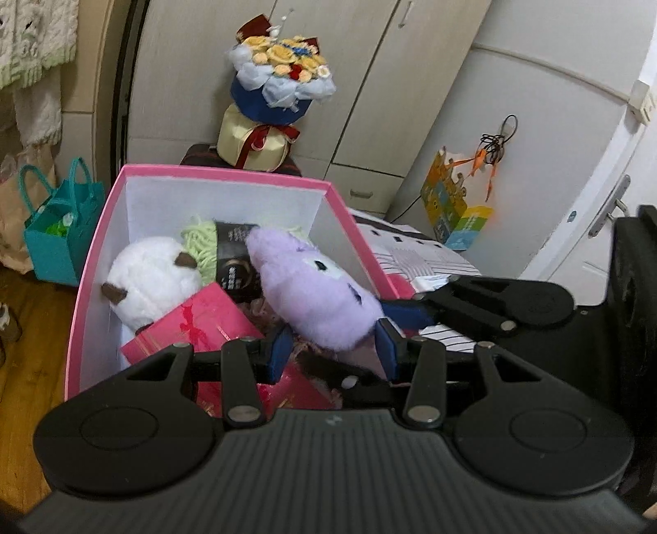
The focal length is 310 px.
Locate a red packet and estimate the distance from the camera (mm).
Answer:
(192, 324), 188 mm

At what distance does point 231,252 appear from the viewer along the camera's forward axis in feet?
0.785

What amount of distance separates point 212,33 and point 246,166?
0.404 m

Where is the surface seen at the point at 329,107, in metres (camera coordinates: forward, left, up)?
(0.904, 0.007, 0.467)

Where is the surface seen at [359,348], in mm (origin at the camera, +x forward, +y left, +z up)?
(149, -14, -48)

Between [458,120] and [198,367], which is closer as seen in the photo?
[198,367]

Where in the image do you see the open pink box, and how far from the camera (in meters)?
[101,231], 0.161 meters

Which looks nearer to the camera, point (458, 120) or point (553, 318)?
point (553, 318)

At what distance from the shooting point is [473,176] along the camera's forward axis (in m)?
0.789

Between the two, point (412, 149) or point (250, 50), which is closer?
point (250, 50)

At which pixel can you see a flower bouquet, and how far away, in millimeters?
(281,78), 554 millimeters

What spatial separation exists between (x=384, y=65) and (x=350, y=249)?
0.852 metres

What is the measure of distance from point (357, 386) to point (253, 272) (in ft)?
0.483

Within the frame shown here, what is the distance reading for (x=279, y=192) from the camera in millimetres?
285

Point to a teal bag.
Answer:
(58, 230)

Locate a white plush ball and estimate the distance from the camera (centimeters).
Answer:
(154,278), 18.1 centimeters

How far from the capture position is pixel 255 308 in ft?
0.761

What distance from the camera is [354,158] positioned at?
1073 millimetres

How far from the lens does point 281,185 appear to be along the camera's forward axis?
28.1 centimetres

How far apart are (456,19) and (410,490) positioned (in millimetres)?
1185

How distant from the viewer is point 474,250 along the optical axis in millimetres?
868

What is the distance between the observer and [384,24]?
739 millimetres
